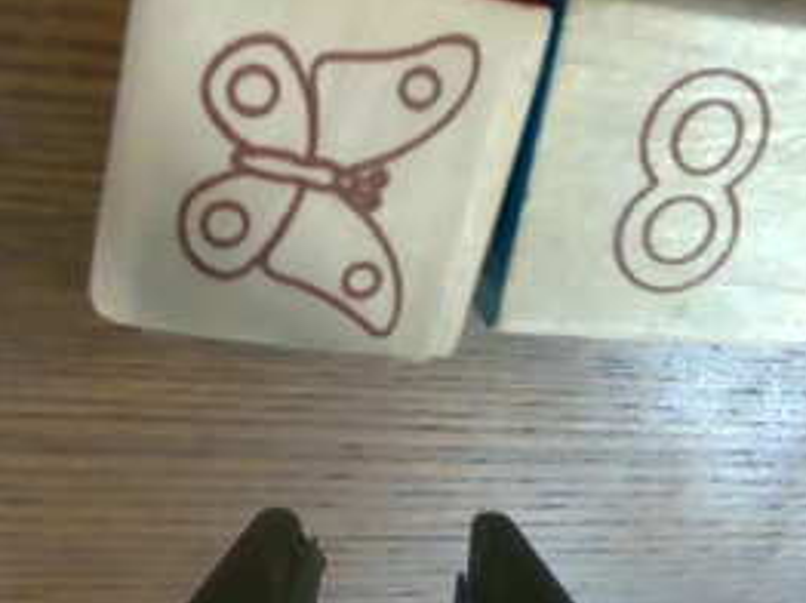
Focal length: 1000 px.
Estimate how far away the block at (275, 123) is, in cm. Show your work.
Physical span ≈ 2.9 cm
Edges: (119, 99), (511, 160)
Span in the image = √((511 − 119)² + (160 − 99)²) = 397 px
Distance = focal length × physical span / span in the image = 1000 × 2.9 / 397 = 7.3 cm
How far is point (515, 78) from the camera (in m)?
0.073
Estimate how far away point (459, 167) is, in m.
0.074
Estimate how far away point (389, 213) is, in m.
0.075
